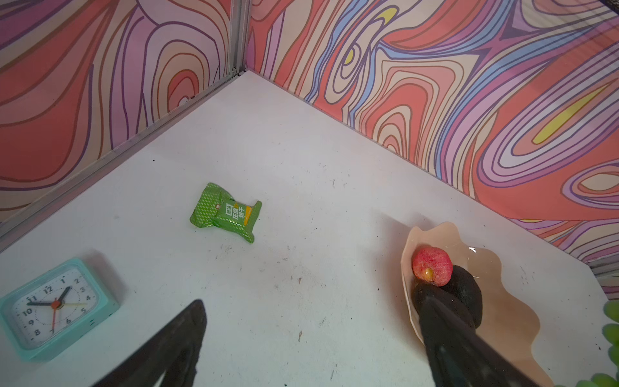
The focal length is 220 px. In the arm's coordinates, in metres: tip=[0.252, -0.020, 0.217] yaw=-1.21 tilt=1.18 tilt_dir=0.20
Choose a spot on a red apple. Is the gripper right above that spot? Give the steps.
Red apple: pixel (433, 266)
Where the gripper would land: (239, 356)
Error right in the image ≈ 0.275 m
Error up in the image ≈ 0.110 m
Image right, in the arm's axes = (cos(yaw), sin(yaw)) = (cos(-1.21), sin(-1.21)) = (0.353, -0.936)
Image up, in the arm's axes = (-sin(yaw), cos(yaw)) = (0.936, 0.353)
Move = error right × image right + error up × image up = 0.275 × (0.353, -0.936) + 0.110 × (0.936, 0.353) = (0.200, -0.219) m
Goal = tip + move = (0.252, -0.020) + (0.200, -0.219) = (0.452, -0.239) m
Distance to move = √(0.200² + (-0.219)²) = 0.297 m
Lined up (within 0.02 m)? 0.297 ≥ 0.02, so no
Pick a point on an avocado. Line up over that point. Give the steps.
Avocado: pixel (461, 286)
Where the gripper would land: (239, 356)
Error right in the image ≈ 0.321 m
Error up in the image ≈ 0.085 m
Image right, in the arm's axes = (cos(yaw), sin(yaw)) = (cos(-1.21), sin(-1.21)) = (0.353, -0.936)
Image up, in the arm's axes = (-sin(yaw), cos(yaw)) = (0.936, 0.353)
Move = error right × image right + error up × image up = 0.321 × (0.353, -0.936) + 0.085 × (0.936, 0.353) = (0.193, -0.270) m
Goal = tip + move = (0.252, -0.020) + (0.193, -0.270) = (0.445, -0.290) m
Distance to move = √(0.193² + (-0.270)²) = 0.332 m
Already lined up (within 0.02 m)? 0.332 ≥ 0.02, so no
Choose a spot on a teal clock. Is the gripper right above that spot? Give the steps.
Teal clock: pixel (56, 297)
Where the gripper would land: (239, 356)
Error right in the image ≈ -0.174 m
Error up in the image ≈ 0.036 m
Image right, in the arm's axes = (cos(yaw), sin(yaw)) = (cos(-1.21), sin(-1.21)) = (0.353, -0.936)
Image up, in the arm's axes = (-sin(yaw), cos(yaw)) = (0.936, 0.353)
Move = error right × image right + error up × image up = -0.174 × (0.353, -0.936) + 0.036 × (0.936, 0.353) = (-0.028, 0.176) m
Goal = tip + move = (0.252, -0.020) + (-0.028, 0.176) = (0.224, 0.156) m
Distance to move = √((-0.028)² + 0.176²) = 0.178 m
Lined up (within 0.02 m)? 0.178 ≥ 0.02, so no
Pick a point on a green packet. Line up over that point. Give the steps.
Green packet: pixel (218, 210)
Where the gripper would land: (239, 356)
Error right in the image ≈ -0.063 m
Error up in the image ≈ 0.158 m
Image right, in the arm's axes = (cos(yaw), sin(yaw)) = (cos(-1.21), sin(-1.21)) = (0.353, -0.936)
Image up, in the arm's axes = (-sin(yaw), cos(yaw)) = (0.936, 0.353)
Move = error right × image right + error up × image up = -0.063 × (0.353, -0.936) + 0.158 × (0.936, 0.353) = (0.126, 0.115) m
Goal = tip + move = (0.252, -0.020) + (0.126, 0.115) = (0.378, 0.095) m
Distance to move = √(0.126² + 0.115²) = 0.171 m
Already lined up (within 0.02 m)? 0.171 ≥ 0.02, so no
